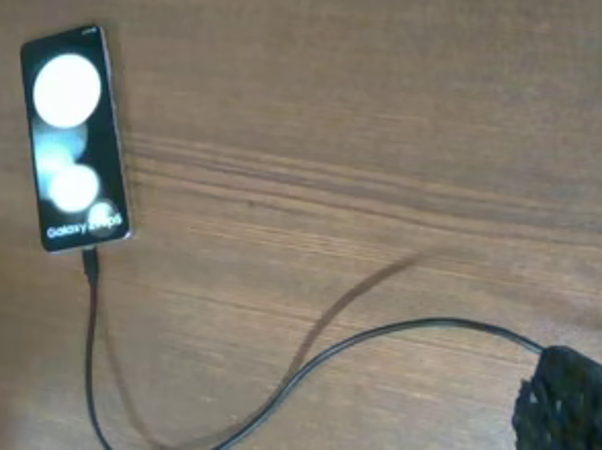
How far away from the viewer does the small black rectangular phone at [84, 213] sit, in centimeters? I'd say 48.2cm.
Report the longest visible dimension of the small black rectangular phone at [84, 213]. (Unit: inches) Approximately 6.4in.
